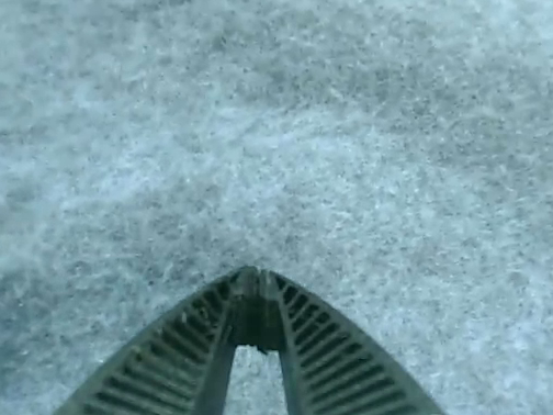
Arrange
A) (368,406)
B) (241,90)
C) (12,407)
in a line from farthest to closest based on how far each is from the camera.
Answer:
(241,90), (12,407), (368,406)

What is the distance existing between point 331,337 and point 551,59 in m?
0.138

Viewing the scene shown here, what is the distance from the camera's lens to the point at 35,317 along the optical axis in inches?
5.62

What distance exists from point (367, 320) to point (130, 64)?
112 mm

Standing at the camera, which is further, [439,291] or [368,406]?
[439,291]

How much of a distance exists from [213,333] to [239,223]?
0.054 metres

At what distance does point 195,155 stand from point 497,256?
0.332 feet

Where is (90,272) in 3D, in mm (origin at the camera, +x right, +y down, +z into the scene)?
(-54, 19, 147)

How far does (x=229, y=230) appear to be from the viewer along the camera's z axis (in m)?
0.152

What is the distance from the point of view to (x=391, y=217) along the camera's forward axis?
157mm

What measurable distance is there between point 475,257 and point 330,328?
0.241ft

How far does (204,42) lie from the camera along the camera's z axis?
0.549 feet

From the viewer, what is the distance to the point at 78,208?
15.1 centimetres

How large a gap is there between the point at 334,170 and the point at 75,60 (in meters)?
0.092

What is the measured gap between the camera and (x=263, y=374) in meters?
0.143

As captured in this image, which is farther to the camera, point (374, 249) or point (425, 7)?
point (425, 7)

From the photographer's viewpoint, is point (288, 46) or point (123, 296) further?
point (288, 46)

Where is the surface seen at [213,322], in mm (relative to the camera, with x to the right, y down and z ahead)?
(-13, 24, 107)

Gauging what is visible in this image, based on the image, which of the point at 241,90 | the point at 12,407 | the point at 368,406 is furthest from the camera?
the point at 241,90

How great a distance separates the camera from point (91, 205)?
0.497 feet

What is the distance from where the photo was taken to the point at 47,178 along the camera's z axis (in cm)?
15.3

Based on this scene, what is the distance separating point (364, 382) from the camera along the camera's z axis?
0.295ft

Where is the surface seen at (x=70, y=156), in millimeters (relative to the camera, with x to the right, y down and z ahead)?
(-63, -16, 155)
